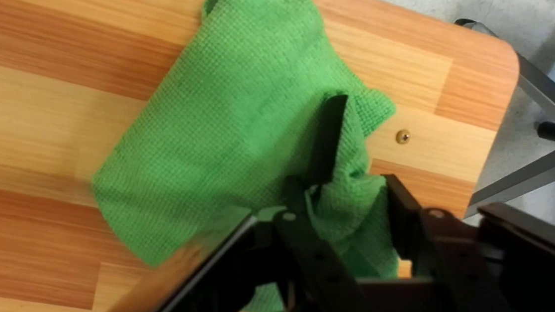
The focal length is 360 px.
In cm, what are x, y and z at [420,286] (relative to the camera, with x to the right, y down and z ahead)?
(3.8, 3.5, 9.6)

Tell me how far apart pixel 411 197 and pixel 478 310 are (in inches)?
2.76

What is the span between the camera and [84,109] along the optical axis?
0.609 ft

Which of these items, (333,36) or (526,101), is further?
(526,101)

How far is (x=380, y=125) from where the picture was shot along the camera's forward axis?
0.648 ft

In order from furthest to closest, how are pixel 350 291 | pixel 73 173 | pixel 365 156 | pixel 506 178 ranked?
pixel 506 178 → pixel 73 173 → pixel 365 156 → pixel 350 291

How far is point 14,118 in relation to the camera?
18.3cm

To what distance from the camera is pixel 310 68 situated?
0.17m

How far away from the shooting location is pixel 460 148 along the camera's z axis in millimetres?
205

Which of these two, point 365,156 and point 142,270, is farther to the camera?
point 142,270

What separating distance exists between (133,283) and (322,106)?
143mm

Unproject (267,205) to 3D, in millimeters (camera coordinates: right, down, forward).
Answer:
(-5, 25, 181)

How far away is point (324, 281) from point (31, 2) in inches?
7.21

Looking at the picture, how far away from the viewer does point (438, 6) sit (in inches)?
29.87

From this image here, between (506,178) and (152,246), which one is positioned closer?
(152,246)

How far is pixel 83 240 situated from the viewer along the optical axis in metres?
0.20

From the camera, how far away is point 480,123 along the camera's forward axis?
0.20 m

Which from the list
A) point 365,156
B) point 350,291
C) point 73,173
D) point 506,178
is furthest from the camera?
point 506,178

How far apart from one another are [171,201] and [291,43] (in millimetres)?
94

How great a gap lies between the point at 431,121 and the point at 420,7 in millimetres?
661

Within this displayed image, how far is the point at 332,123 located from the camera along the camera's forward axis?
0.17m

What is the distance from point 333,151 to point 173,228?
88 millimetres

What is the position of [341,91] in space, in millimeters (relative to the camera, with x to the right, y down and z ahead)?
(31, -31, 175)
